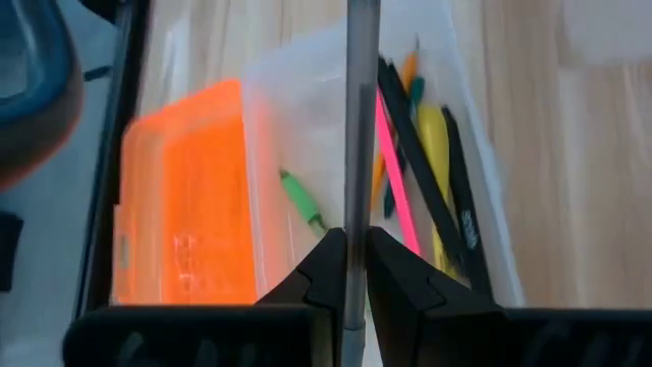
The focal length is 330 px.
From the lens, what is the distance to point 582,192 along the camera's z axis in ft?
0.530

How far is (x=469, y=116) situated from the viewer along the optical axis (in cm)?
19.1

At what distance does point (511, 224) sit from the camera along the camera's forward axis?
0.568ft

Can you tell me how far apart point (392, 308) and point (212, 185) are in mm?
224

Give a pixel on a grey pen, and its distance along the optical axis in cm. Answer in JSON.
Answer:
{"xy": [359, 133], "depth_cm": 7.6}

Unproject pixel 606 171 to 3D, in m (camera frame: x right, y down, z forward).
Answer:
(0.135, -0.007, 0.158)

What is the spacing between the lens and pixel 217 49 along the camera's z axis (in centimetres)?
29.6

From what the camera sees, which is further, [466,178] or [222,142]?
[222,142]

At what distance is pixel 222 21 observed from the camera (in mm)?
299

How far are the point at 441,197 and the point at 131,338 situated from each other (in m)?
0.160

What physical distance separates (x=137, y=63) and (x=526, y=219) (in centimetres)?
38.1

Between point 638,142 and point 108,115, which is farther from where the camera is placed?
point 108,115

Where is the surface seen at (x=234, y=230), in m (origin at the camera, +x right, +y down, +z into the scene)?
(-0.071, 0.033, 0.250)

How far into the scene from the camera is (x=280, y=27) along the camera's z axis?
0.874 feet

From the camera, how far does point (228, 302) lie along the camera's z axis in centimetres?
24.3

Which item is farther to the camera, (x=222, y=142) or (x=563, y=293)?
(x=222, y=142)

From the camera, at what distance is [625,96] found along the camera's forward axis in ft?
0.524

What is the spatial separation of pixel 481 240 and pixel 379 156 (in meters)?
0.072
